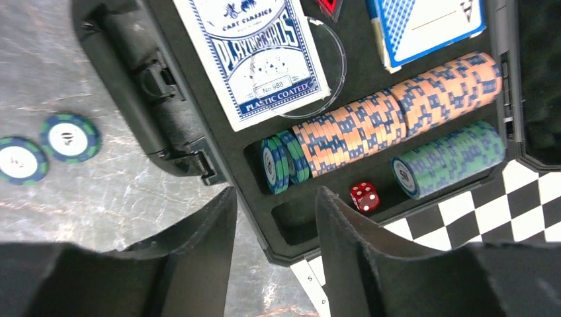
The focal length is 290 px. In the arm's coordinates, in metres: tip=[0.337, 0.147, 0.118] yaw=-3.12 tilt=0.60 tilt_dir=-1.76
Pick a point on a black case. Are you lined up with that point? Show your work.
Black case: pixel (221, 158)
Spot straight below the gripper: (266, 161)
Offset right in the image ≈ -0.030 m
Offset up in the image ≈ 0.004 m
Image right, in the arm's axes = (cos(yaw), sin(yaw)) = (cos(-3.12), sin(-3.12)) = (-1.000, -0.022)
Image up, in the arm's axes = (-sin(yaw), cos(yaw)) = (0.022, -1.000)
Move = offset right × image right + offset up × image up = -0.030 × (-1.000, -0.022) + 0.004 × (0.022, -1.000) = (0.030, -0.003) m
Target = tip + move = (0.337, 0.147) + (0.030, -0.003) = (0.367, 0.144) m
Length of the move = √(0.030² + (-0.003)²) = 0.030 m
Lined up (within 0.02 m)? 0.030 ≥ 0.02, so no
